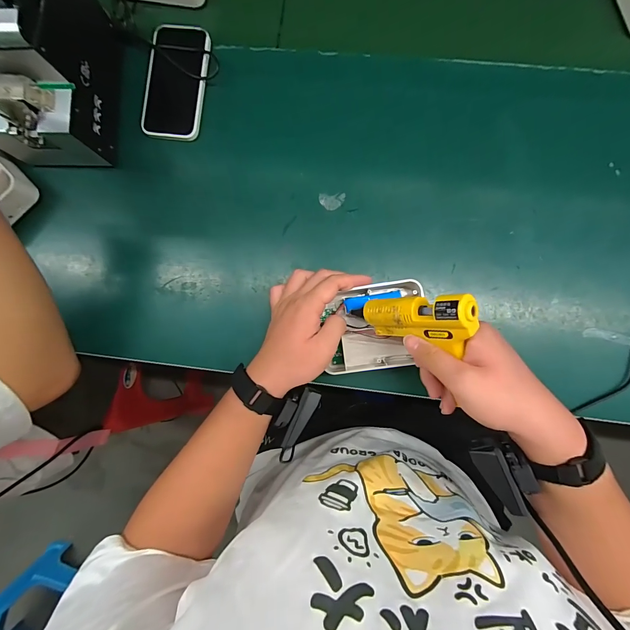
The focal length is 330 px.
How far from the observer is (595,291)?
410mm

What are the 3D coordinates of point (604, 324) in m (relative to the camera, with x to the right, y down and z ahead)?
(0.361, 0.012, 0.406)

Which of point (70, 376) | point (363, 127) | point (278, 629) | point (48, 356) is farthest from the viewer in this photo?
point (363, 127)

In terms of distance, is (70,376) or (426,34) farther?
(426,34)

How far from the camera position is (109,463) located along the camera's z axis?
3.600 ft

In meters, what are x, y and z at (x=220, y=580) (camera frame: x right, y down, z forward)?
(-0.069, 0.192, 0.235)

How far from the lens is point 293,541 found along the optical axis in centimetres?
25.9

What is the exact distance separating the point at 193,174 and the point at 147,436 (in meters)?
1.038

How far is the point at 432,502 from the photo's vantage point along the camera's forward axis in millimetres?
351

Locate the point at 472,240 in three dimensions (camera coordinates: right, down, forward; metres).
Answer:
(0.201, -0.095, 0.415)

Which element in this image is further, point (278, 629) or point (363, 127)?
point (363, 127)

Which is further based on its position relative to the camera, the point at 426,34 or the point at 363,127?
the point at 426,34

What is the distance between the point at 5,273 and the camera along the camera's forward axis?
0.316 m

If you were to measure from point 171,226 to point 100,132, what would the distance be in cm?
14.0

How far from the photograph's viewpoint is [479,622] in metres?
0.207

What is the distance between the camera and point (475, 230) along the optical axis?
0.414 meters

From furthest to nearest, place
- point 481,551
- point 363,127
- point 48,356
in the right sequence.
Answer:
point 363,127 > point 48,356 > point 481,551

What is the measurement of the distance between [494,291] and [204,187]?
423 mm

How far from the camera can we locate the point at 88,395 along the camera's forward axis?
0.583 meters

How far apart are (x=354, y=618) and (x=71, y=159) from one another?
0.565m

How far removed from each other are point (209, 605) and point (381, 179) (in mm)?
477

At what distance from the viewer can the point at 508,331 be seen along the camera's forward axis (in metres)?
0.414

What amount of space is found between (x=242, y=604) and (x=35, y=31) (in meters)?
0.528
